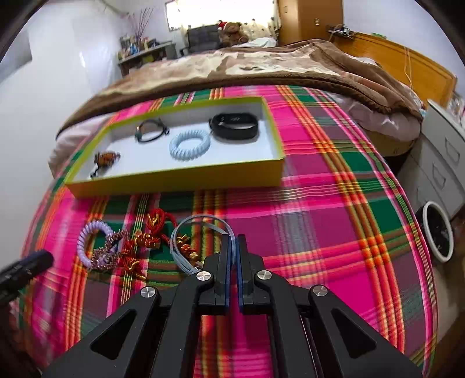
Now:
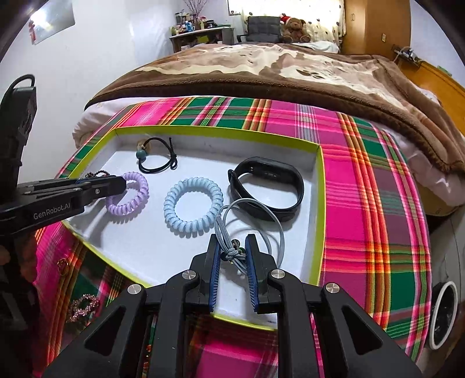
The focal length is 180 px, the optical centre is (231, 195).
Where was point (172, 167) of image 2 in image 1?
[166, 133]
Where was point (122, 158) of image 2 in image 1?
[119, 145]
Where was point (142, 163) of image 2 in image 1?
[141, 139]
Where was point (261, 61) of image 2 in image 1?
[207, 67]
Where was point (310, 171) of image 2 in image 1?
[261, 114]
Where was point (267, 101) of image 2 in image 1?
[221, 88]
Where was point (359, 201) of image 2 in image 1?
[299, 123]
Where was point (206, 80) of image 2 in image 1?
[167, 87]
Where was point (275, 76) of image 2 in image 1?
[222, 75]
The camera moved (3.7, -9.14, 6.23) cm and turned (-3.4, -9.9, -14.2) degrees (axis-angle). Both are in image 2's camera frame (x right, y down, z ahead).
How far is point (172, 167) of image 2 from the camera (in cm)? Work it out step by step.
Same point in image 1: (166, 133)
Lens distortion: too large to triangulate
Depth by eye ≈ 18.6 cm
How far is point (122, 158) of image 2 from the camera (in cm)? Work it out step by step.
Same point in image 1: (119, 145)
Lens distortion: too large to triangulate
Depth by eye ≈ 21.6 cm
